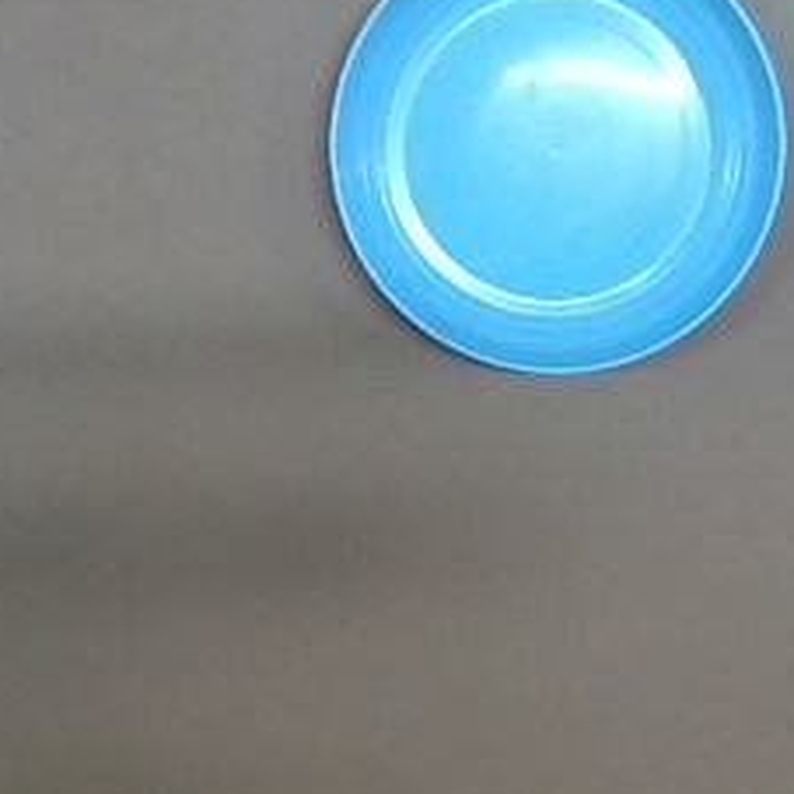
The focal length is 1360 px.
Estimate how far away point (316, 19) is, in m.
0.60
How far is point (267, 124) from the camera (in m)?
0.61
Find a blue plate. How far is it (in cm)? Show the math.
Position in the image: (561, 145)
Edge pixels: (330, 145), (785, 145)
Size in pixels = 785 - 330 = 455 px
Real size: about 19.7 cm
Depth = focal length * real size / size in pixels = 1360 * 19.7 / 455 = 58.9 cm
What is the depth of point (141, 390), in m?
0.63
